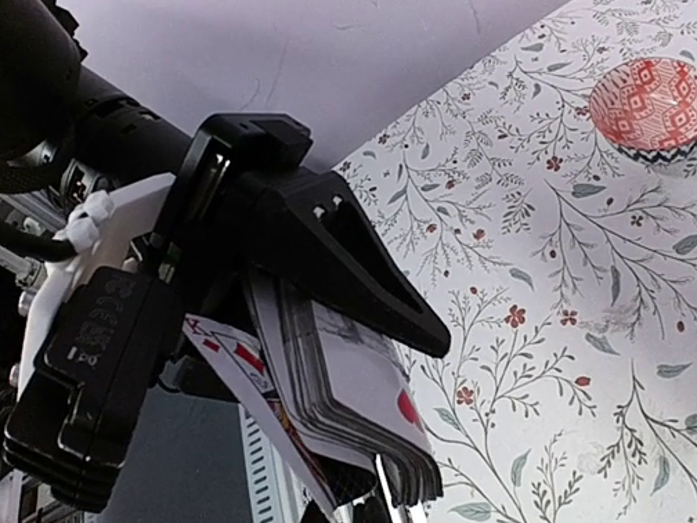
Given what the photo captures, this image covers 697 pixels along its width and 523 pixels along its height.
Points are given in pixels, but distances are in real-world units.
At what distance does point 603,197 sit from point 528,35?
0.304 metres

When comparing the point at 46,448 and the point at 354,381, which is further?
the point at 354,381

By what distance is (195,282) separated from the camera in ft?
0.465

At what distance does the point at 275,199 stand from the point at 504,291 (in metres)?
0.304

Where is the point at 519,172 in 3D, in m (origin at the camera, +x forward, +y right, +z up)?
(0.447, 0.171, 0.090)

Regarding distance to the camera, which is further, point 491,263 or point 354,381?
point 491,263

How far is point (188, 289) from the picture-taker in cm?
14.3

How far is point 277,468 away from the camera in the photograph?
1.412ft

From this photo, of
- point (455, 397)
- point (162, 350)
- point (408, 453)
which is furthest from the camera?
point (455, 397)

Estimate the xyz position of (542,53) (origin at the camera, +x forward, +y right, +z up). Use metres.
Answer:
(0.515, 0.242, 0.260)

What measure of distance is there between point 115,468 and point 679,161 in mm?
447

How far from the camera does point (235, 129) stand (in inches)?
5.10

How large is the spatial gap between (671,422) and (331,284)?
269mm

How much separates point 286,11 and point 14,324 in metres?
3.897

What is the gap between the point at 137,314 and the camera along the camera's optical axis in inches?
3.73

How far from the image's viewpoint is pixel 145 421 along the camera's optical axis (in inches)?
23.88

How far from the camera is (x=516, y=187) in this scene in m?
0.440

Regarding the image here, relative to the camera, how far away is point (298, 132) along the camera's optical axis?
16.4 cm

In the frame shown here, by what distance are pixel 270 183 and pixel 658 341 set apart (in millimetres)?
300

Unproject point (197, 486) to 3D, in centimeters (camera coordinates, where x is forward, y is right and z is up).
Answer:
(48.1, -17.4, -25.8)

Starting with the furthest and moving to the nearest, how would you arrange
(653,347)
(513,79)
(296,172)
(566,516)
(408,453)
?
1. (513,79)
2. (653,347)
3. (566,516)
4. (296,172)
5. (408,453)

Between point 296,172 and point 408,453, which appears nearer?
point 408,453

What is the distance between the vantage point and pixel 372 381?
0.413 ft
